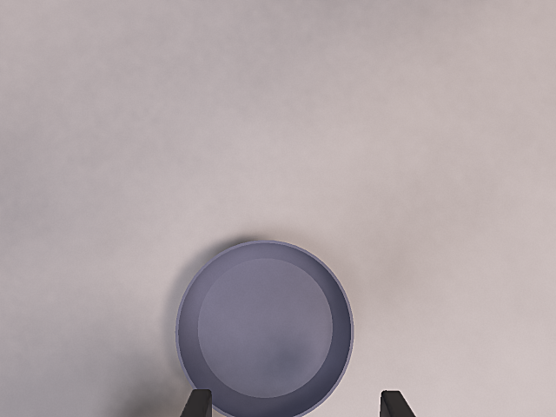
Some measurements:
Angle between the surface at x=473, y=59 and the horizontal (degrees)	0°
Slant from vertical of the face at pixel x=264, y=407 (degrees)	36°
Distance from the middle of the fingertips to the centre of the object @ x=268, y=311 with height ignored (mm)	30 mm
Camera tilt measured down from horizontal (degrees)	80°
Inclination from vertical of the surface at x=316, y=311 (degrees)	90°
